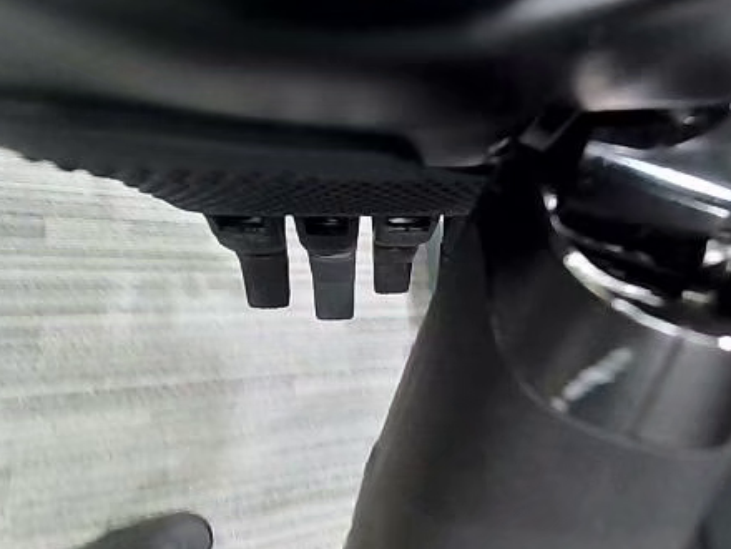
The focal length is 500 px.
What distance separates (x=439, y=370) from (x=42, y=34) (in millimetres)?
68

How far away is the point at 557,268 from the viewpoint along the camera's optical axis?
0.065m

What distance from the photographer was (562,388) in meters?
0.068

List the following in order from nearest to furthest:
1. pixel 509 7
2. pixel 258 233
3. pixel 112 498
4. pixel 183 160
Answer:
1. pixel 509 7
2. pixel 183 160
3. pixel 258 233
4. pixel 112 498

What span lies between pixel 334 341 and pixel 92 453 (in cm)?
26.6

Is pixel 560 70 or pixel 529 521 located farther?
pixel 529 521

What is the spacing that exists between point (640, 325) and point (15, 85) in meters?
0.077

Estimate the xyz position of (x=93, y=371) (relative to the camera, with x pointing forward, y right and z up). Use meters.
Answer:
(0.509, -0.261, -0.094)

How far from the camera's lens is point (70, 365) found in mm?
502

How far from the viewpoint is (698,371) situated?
61mm

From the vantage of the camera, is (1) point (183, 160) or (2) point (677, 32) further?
(1) point (183, 160)

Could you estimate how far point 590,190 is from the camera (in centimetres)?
6.7

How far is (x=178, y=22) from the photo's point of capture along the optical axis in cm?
5.0

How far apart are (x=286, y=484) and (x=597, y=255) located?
56.4 cm

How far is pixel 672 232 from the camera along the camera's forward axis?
6.7 centimetres

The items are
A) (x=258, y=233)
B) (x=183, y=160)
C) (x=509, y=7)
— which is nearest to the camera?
(x=509, y=7)

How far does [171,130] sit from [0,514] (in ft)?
1.764

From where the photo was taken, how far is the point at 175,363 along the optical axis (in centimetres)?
54.0

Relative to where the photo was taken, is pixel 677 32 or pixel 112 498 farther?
pixel 112 498

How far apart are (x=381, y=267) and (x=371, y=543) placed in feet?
0.251

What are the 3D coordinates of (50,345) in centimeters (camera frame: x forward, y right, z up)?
(49.9, -29.6, -6.6)

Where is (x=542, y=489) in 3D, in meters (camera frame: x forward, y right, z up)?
(0.075, 0.027, -0.032)

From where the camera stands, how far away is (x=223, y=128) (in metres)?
0.064
